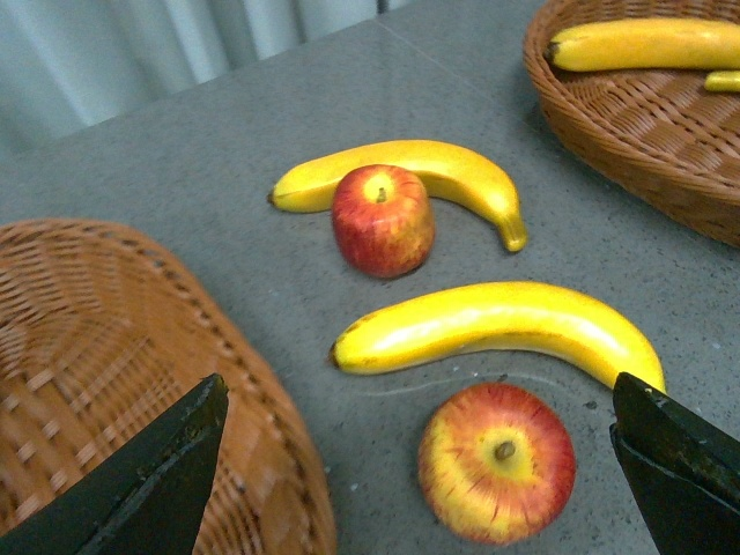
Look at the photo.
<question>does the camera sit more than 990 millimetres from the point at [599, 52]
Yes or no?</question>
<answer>no</answer>
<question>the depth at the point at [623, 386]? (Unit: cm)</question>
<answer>9.3 centimetres.</answer>
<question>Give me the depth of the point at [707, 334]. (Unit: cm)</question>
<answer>It's about 28.6 centimetres away.</answer>
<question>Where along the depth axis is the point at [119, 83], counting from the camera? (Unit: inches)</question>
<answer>Maybe 18.1 inches.</answer>
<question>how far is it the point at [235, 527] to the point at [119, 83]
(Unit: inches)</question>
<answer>17.2 inches</answer>
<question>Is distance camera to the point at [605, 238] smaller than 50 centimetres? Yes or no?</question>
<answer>yes</answer>
